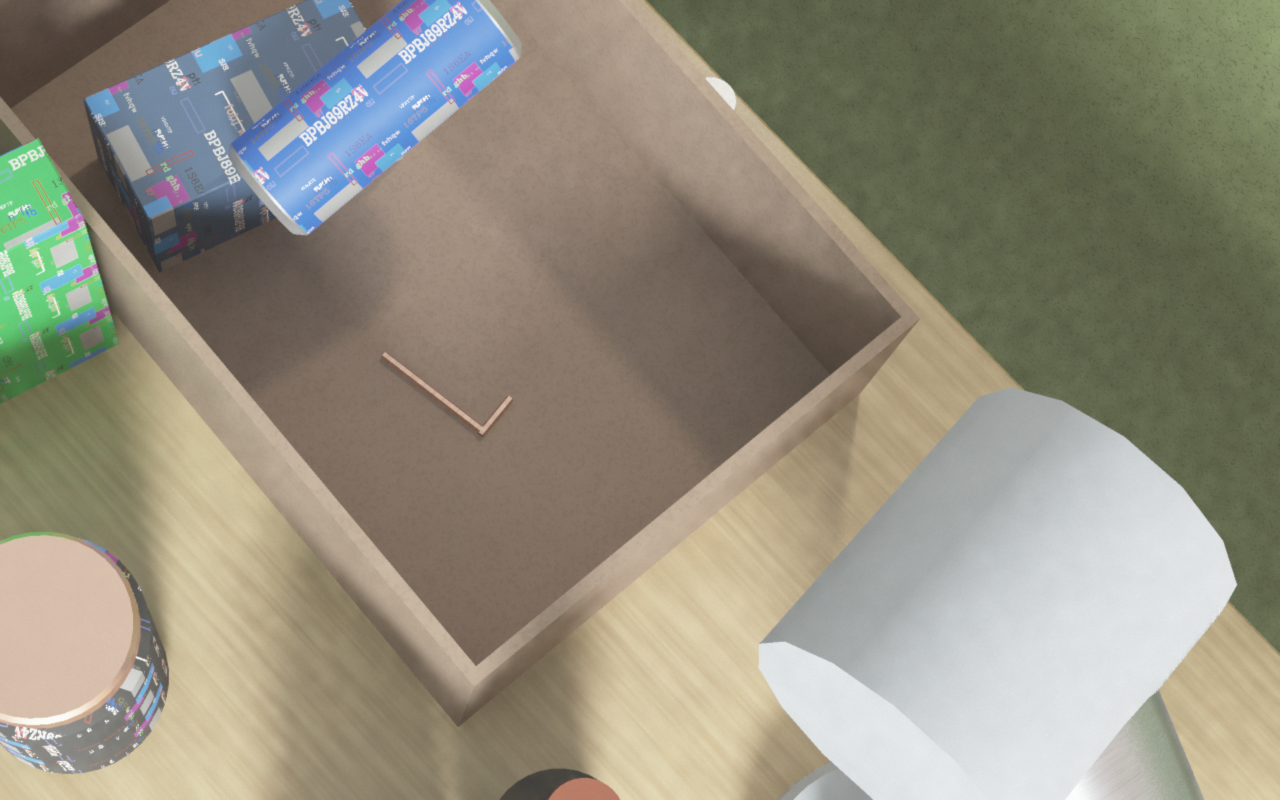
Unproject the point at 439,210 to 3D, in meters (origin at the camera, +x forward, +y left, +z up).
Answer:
(1.118, 0.100, 0.094)

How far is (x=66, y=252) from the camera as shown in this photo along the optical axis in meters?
0.942

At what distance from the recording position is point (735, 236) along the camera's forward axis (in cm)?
110.5

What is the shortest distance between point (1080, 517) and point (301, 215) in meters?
0.469

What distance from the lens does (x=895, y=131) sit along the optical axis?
1.665 meters

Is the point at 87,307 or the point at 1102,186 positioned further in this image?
the point at 1102,186

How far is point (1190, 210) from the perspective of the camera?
143.2 cm

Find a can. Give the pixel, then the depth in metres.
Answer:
(371, 106), 0.989 metres

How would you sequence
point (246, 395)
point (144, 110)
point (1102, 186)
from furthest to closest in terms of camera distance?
point (1102, 186) > point (144, 110) > point (246, 395)

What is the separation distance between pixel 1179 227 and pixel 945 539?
2.857 ft

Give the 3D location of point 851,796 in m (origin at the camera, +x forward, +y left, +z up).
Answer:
(1.031, -0.097, -0.182)

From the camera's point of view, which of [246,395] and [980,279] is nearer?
[246,395]

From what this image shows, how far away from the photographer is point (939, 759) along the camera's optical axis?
621 mm

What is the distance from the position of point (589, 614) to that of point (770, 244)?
0.196 metres

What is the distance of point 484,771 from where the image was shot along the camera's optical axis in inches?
41.21

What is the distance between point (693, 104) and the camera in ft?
3.421

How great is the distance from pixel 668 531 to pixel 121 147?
0.307m

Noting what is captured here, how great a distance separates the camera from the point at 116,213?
1.096 metres
